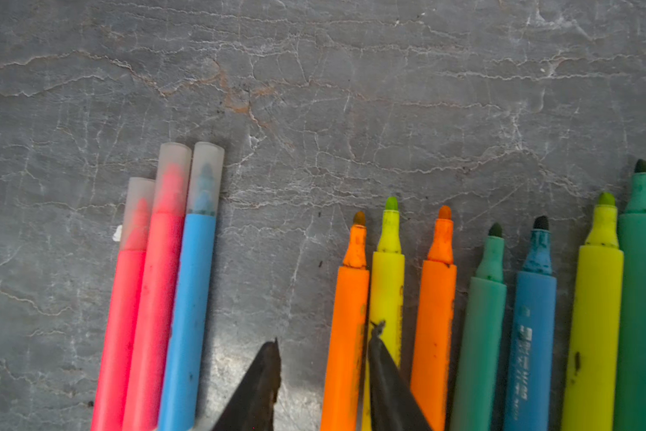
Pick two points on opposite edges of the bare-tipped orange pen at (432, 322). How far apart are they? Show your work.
Real size: about 1.4 cm
Edges: (417, 321), (451, 324)
Apparent size = sqrt((451 - 417)^2 + (324 - 321)^2) = 34 px
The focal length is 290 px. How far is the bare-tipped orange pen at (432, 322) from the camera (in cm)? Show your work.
Distance from the camera = focal length * real size / apparent size = 290 * 1.4 / 34 = 11.9 cm
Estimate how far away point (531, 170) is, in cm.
15.0
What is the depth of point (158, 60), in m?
0.178
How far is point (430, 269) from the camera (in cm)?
13.4
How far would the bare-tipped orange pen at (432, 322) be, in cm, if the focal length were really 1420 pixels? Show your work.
Distance from the camera = focal length * real size / apparent size = 1420 * 1.4 / 34 = 58.5 cm
